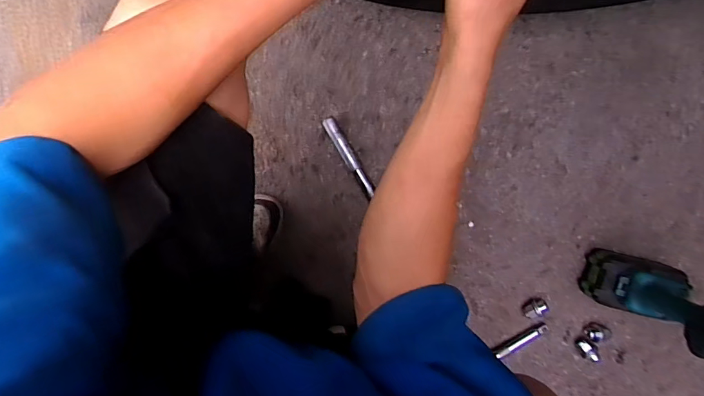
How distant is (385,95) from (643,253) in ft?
1.579

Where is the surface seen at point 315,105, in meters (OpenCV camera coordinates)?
(-0.058, -0.146, 0.687)

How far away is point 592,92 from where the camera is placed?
0.665m

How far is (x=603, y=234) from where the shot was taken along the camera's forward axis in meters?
0.689

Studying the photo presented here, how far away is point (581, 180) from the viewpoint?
2.232 ft

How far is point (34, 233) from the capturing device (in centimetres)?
20.0

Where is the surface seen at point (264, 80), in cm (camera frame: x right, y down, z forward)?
(-13.7, -18.4, 68.1)

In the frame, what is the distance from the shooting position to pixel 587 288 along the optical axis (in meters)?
0.655

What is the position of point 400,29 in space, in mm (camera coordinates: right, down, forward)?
(74, -259, 668)

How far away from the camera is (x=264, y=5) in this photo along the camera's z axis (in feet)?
0.950

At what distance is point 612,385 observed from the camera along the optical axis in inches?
27.63

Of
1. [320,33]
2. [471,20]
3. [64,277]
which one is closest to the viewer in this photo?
[64,277]

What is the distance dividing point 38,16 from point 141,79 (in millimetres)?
582

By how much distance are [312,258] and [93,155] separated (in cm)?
46.3

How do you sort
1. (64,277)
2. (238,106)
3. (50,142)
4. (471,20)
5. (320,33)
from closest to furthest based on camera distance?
(64,277) → (50,142) → (471,20) → (238,106) → (320,33)

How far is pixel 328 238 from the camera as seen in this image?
708 mm

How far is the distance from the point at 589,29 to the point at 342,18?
382 millimetres

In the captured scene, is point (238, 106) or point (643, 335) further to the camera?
point (643, 335)

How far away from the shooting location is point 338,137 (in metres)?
0.672

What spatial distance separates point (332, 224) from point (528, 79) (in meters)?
0.376

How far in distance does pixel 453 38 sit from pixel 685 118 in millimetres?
538

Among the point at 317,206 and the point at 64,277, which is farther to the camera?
the point at 317,206
